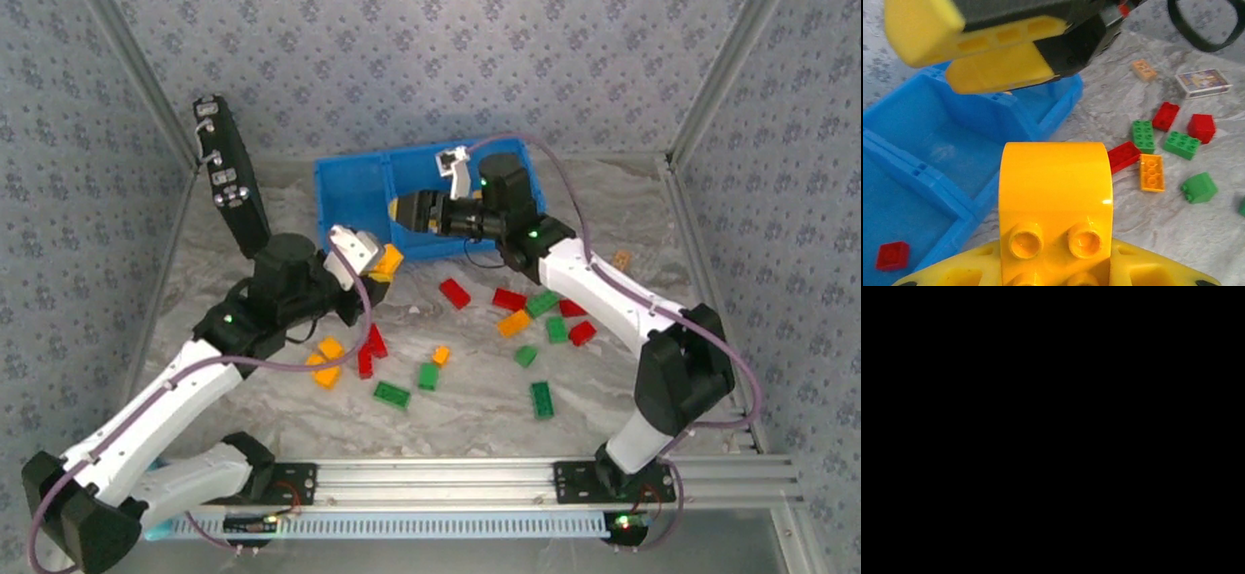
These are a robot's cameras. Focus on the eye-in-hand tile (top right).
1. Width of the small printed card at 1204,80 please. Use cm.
8.9
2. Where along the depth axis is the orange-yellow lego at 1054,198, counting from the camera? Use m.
0.070
